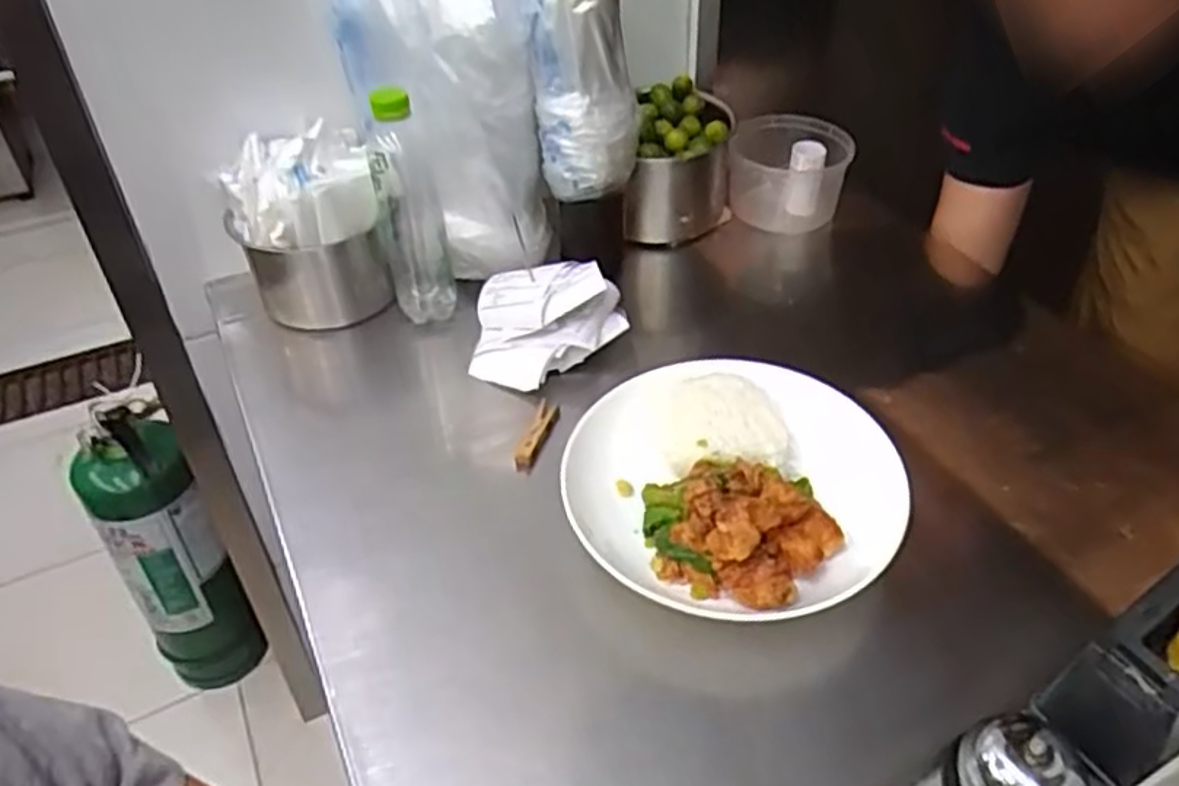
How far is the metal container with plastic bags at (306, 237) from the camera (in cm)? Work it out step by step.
Endpoints: (283, 135), (328, 330)
Physical size ≈ 19.6 cm
Size in the image = sqrt((328 - 283)^2 + (330 - 135)^2) = 200 px
Focal length ≈ 860 px
Depth = focal length * physical size / size in the image = 860 * 19.6 / 200 = 84.3 cm
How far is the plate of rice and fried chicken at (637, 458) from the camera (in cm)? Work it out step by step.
Endpoints: (560, 491), (911, 491)
Physical size ≈ 27.4 cm
Size in the image = 911 - 560 = 351 px
Depth = focal length * physical size / size in the image = 860 * 27.4 / 351 = 67.1 cm
